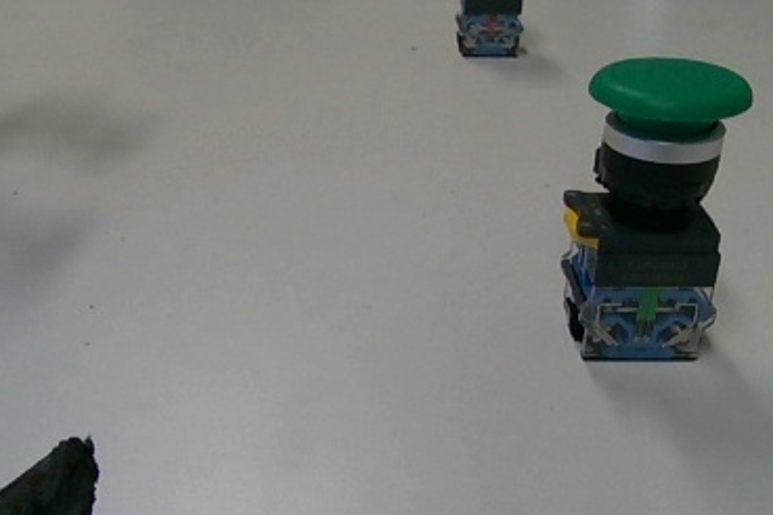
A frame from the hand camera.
- Along the approach direction, how far must the gripper still advance to reach the green-capped button at (656, 95), in mm?
= 118
- Gripper needs to face the green-capped button at (656, 95). What's the shift across and up/down, in mm? Positive means right and down.
= 62, -8
